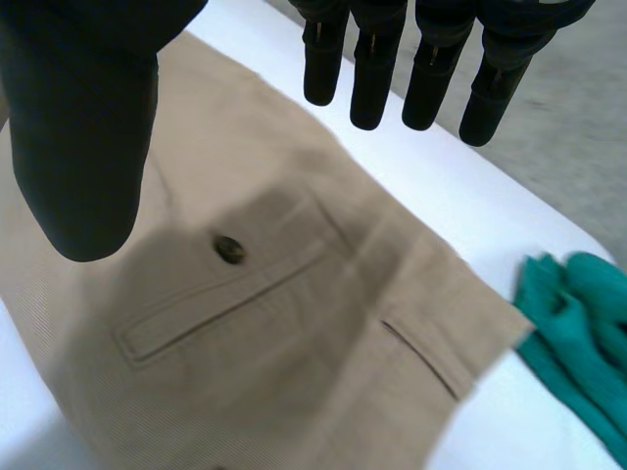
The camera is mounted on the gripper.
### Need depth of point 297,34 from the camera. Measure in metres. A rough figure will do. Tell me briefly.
I'd say 0.59 m.

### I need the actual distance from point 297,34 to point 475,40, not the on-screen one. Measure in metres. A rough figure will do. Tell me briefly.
It comes to 0.26 m.

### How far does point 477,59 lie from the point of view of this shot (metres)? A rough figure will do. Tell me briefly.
Its depth is about 0.57 m.

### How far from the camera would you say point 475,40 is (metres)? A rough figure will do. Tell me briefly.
That's 0.56 m.

